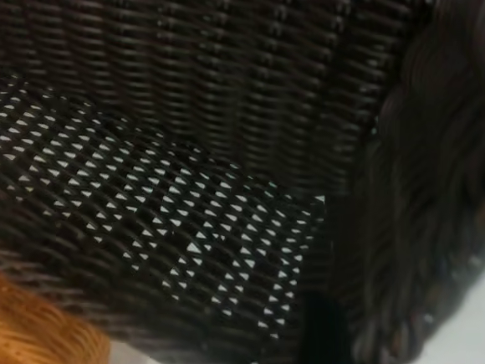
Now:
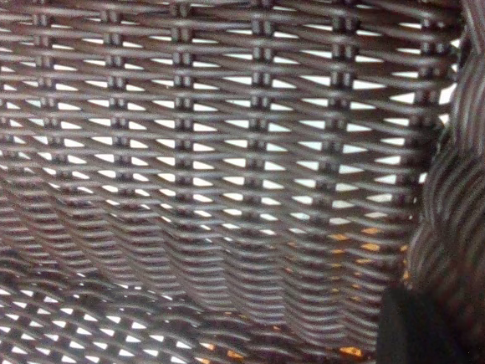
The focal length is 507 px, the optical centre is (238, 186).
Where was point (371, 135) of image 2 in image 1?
out of view
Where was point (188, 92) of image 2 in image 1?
out of view
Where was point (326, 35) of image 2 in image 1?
out of view
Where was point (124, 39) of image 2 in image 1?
out of view
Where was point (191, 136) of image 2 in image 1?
out of view
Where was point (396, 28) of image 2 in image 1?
out of view
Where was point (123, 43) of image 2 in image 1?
out of view
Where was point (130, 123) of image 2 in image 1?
out of view
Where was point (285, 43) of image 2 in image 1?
out of view
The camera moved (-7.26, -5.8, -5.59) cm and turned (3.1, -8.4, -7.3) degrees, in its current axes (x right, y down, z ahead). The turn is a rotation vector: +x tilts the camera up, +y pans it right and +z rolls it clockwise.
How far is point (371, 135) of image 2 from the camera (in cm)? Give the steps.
Match in image 1: out of view, so can't triangulate
Estimated depth ≈ 15.2 cm
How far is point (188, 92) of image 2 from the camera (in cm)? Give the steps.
Match in image 1: out of view, so can't triangulate
Estimated depth ≈ 16.3 cm
